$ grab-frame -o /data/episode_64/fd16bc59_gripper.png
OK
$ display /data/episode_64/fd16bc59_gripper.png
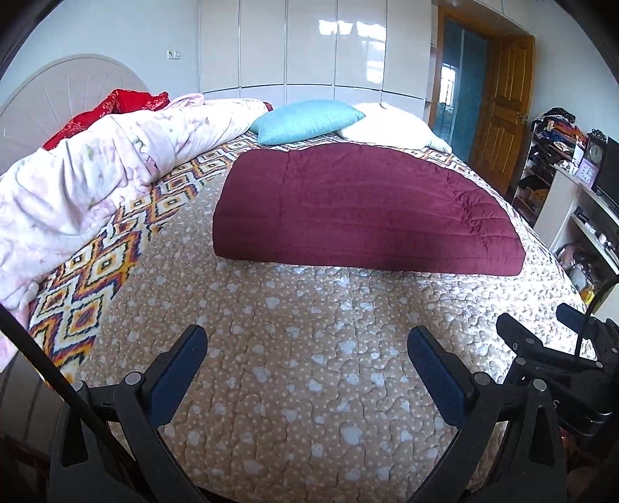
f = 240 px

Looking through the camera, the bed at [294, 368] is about 22.2 centimetres away.
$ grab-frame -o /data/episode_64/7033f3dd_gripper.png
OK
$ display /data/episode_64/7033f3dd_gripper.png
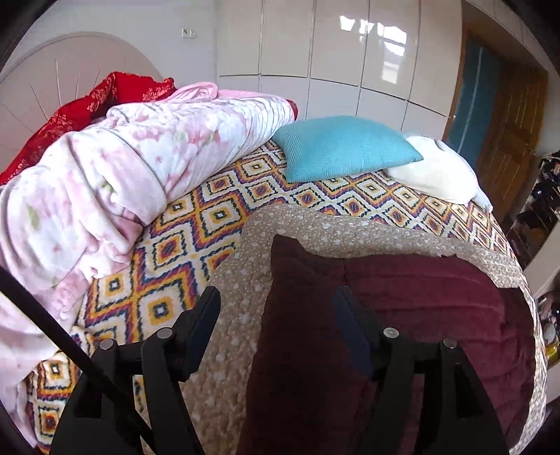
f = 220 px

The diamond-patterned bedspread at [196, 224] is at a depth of 44.1 centimetres.
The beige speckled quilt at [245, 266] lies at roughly 36.3 centimetres from the camera.
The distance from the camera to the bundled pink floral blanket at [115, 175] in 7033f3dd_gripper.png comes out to 29.1 centimetres.
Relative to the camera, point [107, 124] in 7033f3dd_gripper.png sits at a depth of 44.4 centimetres.
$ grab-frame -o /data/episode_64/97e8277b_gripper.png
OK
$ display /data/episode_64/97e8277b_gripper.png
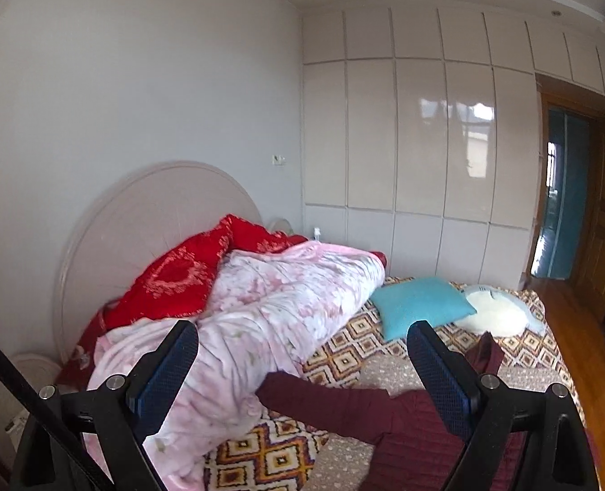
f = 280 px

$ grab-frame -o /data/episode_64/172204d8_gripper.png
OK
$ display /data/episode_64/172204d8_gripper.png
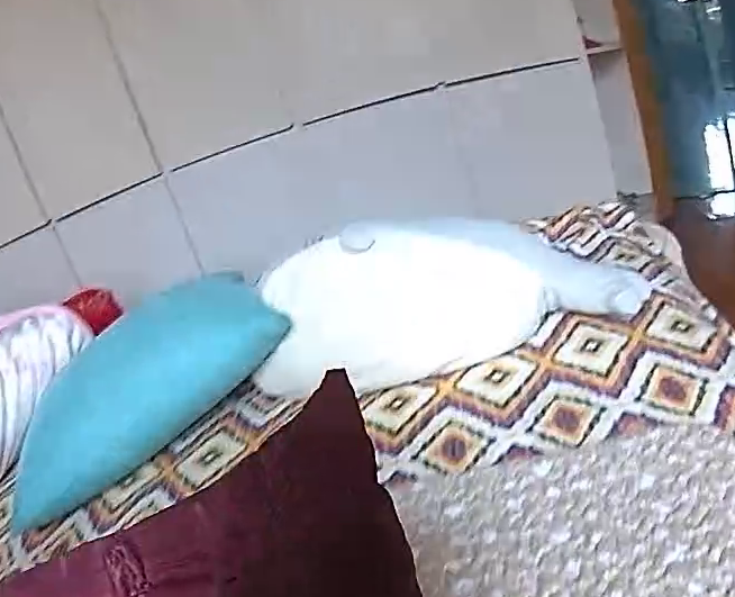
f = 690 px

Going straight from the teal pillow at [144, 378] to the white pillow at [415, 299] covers 34.1 centimetres.
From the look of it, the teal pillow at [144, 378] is 82.3 centimetres from the camera.
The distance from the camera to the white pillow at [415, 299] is 82.1 centimetres.
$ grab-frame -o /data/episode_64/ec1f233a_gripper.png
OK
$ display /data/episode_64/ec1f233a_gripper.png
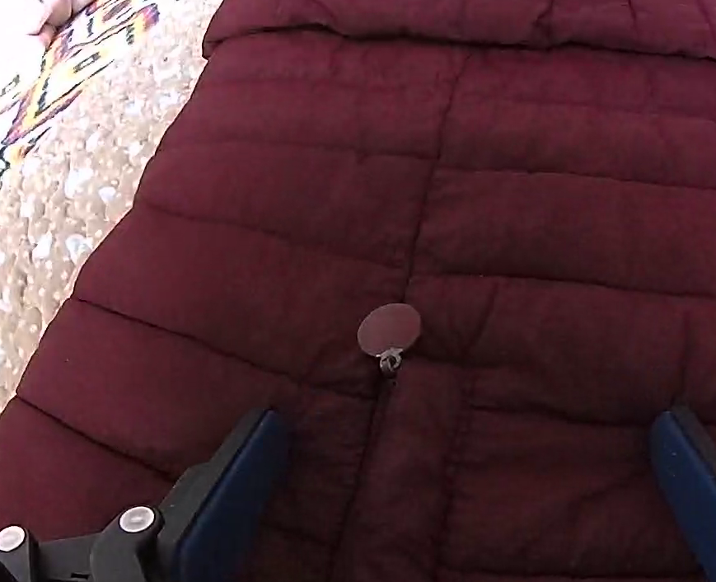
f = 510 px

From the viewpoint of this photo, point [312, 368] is 12.5 centimetres away.
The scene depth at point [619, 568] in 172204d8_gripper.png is 45.1 centimetres.
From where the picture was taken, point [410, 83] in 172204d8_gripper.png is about 189.9 centimetres away.
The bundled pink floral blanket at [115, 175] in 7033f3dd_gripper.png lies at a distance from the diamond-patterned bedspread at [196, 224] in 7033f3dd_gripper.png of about 20.4 centimetres.
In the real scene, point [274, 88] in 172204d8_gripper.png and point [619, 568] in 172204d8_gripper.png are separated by 171.3 centimetres, point to point.
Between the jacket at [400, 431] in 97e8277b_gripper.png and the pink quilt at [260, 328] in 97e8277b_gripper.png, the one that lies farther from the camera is the pink quilt.
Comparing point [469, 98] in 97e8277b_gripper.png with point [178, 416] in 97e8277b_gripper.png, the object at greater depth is point [469, 98] in 97e8277b_gripper.png.
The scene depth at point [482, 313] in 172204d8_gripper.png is 82.2 centimetres.
